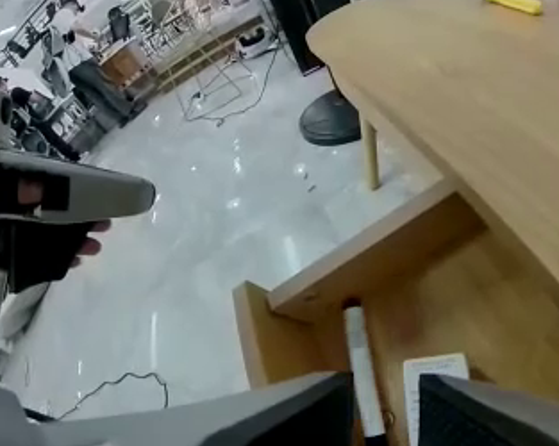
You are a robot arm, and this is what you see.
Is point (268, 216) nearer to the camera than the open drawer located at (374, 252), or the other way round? the open drawer located at (374, 252)
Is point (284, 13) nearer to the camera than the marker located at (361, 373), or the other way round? the marker located at (361, 373)
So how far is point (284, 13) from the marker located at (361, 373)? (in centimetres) 157.2 centimetres
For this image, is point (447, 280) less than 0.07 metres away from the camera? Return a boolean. false
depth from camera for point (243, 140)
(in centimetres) 129.8 centimetres
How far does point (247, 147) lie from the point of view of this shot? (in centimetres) 123.4 centimetres
